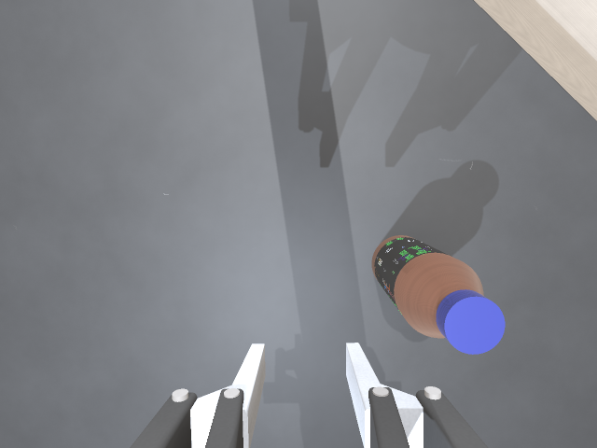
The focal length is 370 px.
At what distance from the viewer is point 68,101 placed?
340 millimetres

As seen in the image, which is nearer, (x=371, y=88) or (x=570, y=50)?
(x=371, y=88)

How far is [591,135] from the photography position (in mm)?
327

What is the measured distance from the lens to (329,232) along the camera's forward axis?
1.126 ft

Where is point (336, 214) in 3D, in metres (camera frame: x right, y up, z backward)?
(0.035, 0.009, -0.341)

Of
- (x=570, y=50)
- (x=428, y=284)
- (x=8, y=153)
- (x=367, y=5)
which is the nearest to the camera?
(x=428, y=284)

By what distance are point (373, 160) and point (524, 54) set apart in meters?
0.157

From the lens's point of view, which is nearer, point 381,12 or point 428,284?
point 428,284

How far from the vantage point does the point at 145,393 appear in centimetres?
36.4

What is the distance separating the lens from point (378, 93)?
1.083ft

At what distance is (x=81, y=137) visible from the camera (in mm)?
343

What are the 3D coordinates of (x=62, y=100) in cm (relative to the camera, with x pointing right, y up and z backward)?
(-21.6, 11.3, -34.0)

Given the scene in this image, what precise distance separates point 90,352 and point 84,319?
33 millimetres

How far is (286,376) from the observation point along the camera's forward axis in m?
0.357

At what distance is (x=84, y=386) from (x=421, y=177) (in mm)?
380

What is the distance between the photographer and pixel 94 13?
0.332m

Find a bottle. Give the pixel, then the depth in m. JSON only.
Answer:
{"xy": [437, 294], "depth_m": 0.208}

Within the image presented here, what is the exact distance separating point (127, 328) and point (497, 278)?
13.84 inches
